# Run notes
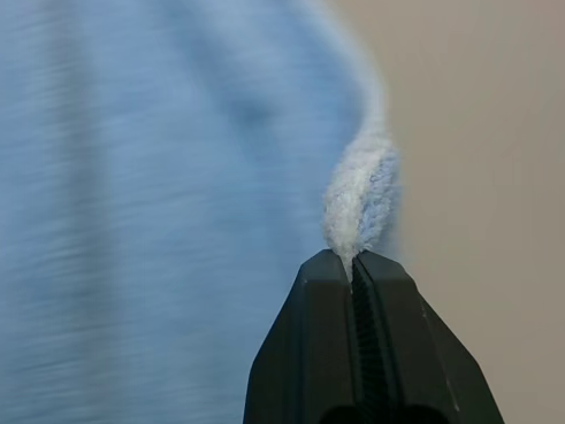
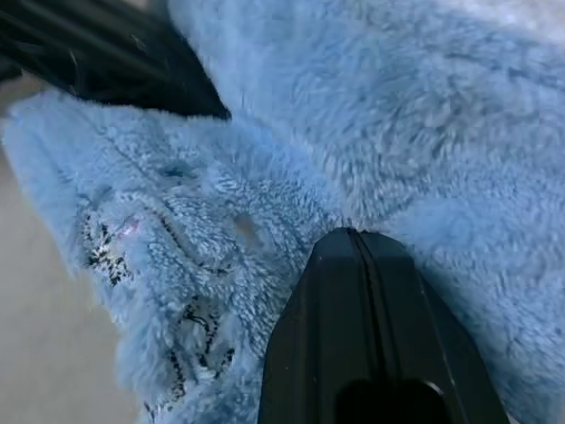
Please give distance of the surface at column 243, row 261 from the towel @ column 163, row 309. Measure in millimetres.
17 millimetres
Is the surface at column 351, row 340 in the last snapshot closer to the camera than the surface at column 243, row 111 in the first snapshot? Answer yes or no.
yes
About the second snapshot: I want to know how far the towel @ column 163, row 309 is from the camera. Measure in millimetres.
77 millimetres
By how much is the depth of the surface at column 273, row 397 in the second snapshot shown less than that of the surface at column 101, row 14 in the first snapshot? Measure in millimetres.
113 millimetres
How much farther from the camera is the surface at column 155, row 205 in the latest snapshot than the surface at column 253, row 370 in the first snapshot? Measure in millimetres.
25 millimetres
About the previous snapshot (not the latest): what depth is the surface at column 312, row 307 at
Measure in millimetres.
71 millimetres
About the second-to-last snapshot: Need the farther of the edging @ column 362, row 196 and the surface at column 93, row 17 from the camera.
the surface at column 93, row 17
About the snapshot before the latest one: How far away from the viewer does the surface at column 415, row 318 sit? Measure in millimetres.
70 millimetres
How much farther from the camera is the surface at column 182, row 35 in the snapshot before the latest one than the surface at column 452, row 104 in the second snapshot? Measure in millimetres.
107 millimetres
